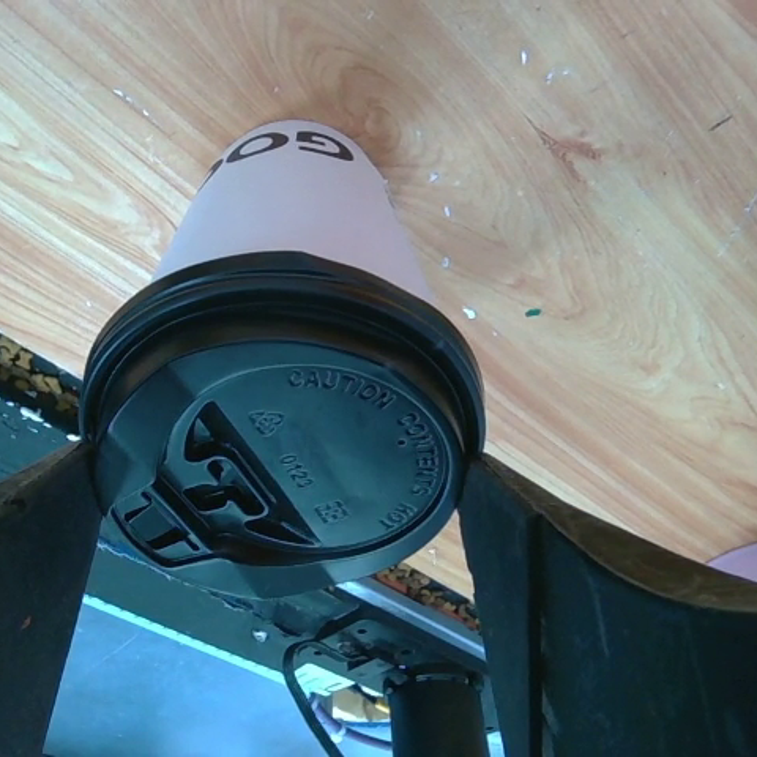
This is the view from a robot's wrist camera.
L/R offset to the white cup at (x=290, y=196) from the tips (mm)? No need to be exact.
Right: 2 millimetres
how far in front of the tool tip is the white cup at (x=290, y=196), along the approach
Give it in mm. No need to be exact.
55 millimetres
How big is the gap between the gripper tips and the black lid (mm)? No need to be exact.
22 millimetres
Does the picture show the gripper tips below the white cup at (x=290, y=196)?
Yes
